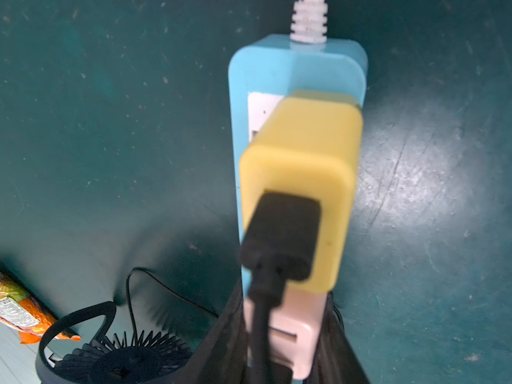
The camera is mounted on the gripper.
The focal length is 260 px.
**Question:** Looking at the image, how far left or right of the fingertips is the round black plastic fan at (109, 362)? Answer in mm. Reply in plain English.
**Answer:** Lining my fingers up with the round black plastic fan at (109, 362) takes a sideways move of 157 mm to the left.

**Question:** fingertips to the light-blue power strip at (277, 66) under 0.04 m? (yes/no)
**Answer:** no

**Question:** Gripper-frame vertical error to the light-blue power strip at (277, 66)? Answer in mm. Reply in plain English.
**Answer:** The gripper's vertical error to the light-blue power strip at (277, 66), expressed in its own frame, is 82 mm up.

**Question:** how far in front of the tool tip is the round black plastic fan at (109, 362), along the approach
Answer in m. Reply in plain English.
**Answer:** Moving straight along its axis, the tool tip reaches the level of the round black plastic fan at (109, 362) after 0.082 m.

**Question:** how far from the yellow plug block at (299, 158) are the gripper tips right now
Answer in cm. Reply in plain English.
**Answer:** Measured at the fingertips, my distance to the yellow plug block at (299, 158) is 6.7 cm.

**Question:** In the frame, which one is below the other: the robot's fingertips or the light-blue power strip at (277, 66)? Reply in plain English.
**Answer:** The robot's fingertips appear below the light-blue power strip at (277, 66) in the frame.

